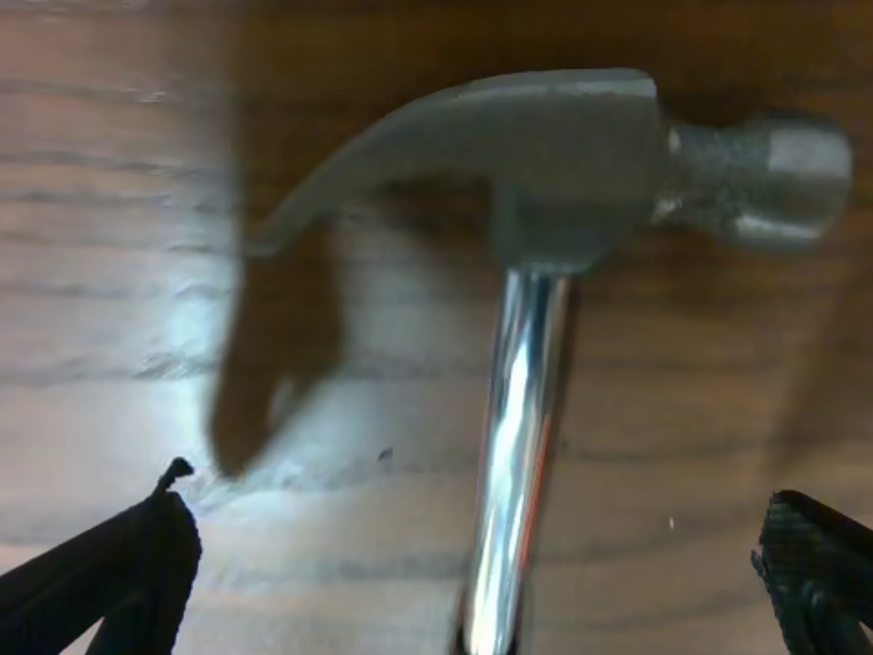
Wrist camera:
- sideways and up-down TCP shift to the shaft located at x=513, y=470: 0.7cm right, 0.8cm up
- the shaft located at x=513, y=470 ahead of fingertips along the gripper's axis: 0.8cm
